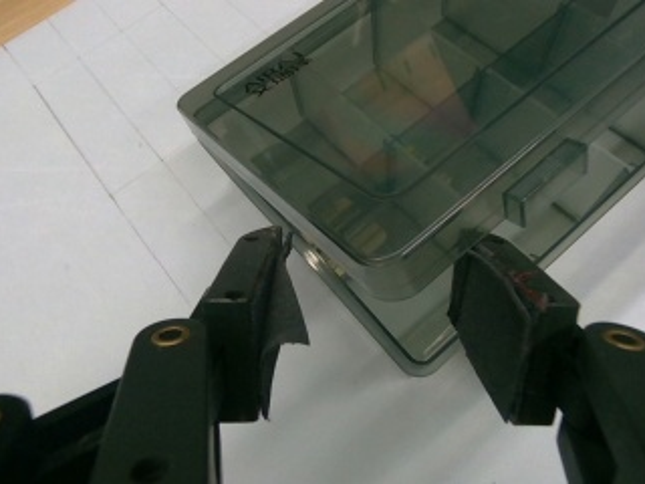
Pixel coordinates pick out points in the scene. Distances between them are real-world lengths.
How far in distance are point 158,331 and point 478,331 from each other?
0.211ft

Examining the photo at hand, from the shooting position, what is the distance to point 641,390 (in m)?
0.060

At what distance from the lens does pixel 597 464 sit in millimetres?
65

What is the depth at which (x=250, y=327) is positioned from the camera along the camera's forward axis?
77 millimetres

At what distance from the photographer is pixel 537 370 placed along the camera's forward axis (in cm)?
7.7

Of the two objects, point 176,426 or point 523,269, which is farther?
point 523,269

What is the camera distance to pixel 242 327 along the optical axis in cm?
7.7

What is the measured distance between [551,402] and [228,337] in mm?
60

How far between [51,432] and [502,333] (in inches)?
3.06

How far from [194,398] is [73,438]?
23mm

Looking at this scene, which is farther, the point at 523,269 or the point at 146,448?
the point at 523,269

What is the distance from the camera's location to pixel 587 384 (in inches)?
2.68

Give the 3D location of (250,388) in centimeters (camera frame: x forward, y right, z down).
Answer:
(8.0, -1.3, 2.7)

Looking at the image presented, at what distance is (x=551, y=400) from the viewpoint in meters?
0.080

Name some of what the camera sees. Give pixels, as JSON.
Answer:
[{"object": "box", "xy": [462, 152]}]

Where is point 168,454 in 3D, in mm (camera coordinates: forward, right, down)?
(51, -18, 25)

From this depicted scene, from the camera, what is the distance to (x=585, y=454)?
0.220ft

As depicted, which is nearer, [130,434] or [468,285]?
[130,434]
